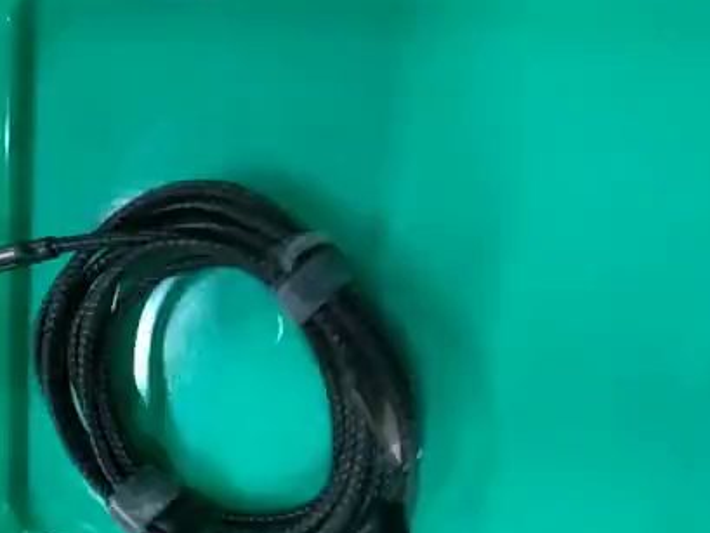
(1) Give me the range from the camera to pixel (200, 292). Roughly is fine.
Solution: 0.23 m.
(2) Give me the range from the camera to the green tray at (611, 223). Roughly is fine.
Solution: 0.18 m.
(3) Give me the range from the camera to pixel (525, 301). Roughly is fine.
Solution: 0.19 m.
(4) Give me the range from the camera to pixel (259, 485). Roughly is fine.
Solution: 0.23 m.
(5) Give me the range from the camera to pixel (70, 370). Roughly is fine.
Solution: 0.24 m.
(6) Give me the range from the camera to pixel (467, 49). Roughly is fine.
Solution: 0.19 m.
